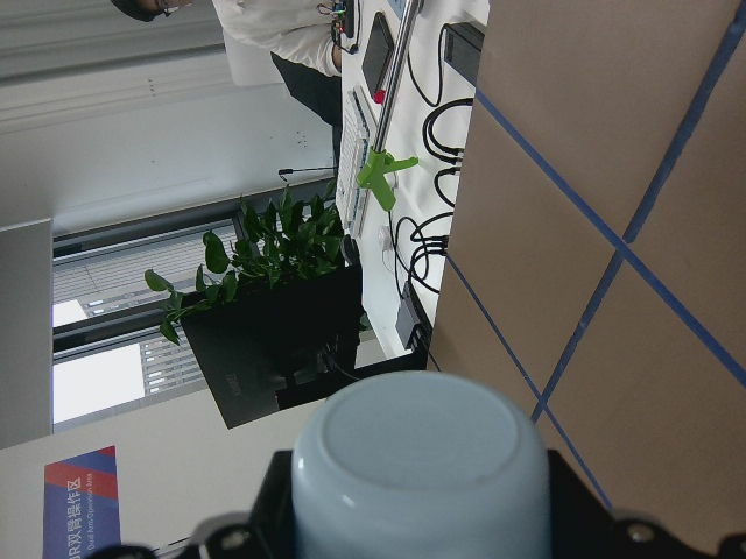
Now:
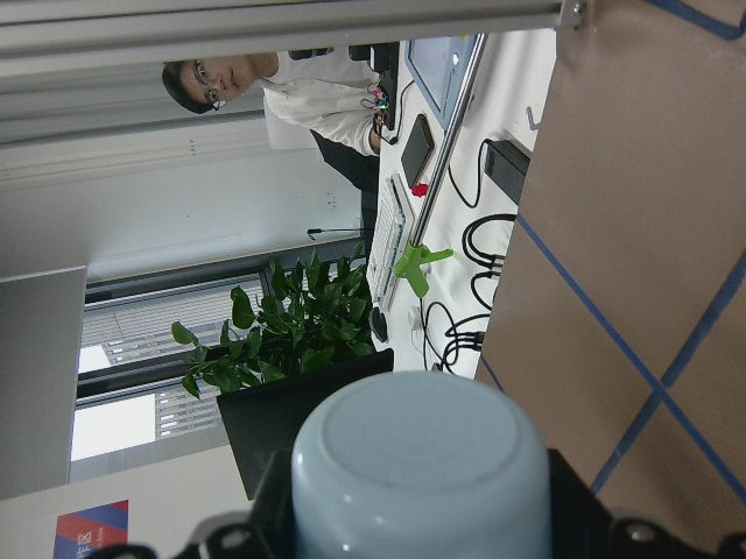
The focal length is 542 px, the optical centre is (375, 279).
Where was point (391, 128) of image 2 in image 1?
[350, 36]
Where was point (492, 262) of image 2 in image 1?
[455, 156]
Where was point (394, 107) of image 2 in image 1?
[352, 11]
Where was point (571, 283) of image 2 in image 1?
[532, 153]
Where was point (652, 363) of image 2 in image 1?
[614, 221]
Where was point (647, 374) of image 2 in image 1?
[609, 233]
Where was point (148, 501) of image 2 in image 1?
[135, 445]
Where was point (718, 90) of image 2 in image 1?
out of view
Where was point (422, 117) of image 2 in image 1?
[380, 15]
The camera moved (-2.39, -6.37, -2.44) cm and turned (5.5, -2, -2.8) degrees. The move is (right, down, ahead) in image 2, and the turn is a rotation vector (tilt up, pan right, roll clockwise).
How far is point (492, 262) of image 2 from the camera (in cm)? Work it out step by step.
Same point in image 1: (455, 156)
Lens distortion: small
With the camera's turn undone = (455, 156) rotated by (-5.5, 2, 2.8) degrees = (478, 214)
Disparity in y = 214 − 262 = -48 px
Pixels from centre = 214 − 279 = -65 px
Depth = (focal length × move down − pixels from centre × move ahead) ÷ disparity = (542 × (-6.37) − (-65) × (-2.44)) ÷ (-48) = (-3452.54 − 158.6) ÷ (-48) = -3611.14 ÷ (-48) = 75.2 cm
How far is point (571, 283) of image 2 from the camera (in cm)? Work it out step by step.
Same point in image 1: (532, 153)
Lens distortion: small
With the camera's turn undone = (532, 153) rotated by (-5.5, 2, 2.8) degrees = (555, 214)
Disparity in y = 214 − 283 = -69 px
Pixels from centre = 214 − 279 = -65 px
Depth = (focal length × move down − pixels from centre × move ahead) ÷ disparity = (542 × (-6.37) − (-65) × (-2.44)) ÷ (-69) = (-3452.54 − 158.6) ÷ (-69) = -3611.14 ÷ (-69) = 52.3 cm
